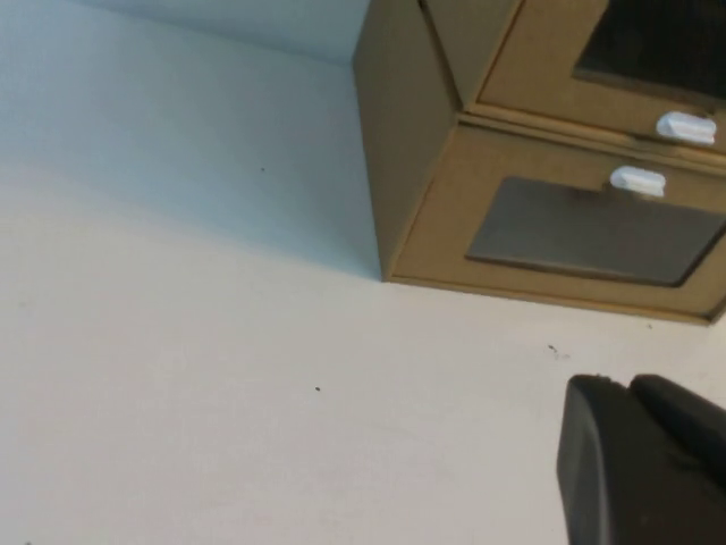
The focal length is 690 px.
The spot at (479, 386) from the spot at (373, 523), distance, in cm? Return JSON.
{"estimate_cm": 12.8}
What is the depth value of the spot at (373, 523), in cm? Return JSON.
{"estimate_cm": 37.1}
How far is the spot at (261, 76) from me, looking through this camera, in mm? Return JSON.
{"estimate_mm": 699}
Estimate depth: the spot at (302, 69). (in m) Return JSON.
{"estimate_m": 0.730}
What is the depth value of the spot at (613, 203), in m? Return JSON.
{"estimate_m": 0.486}
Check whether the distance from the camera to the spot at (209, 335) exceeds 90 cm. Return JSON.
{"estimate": false}
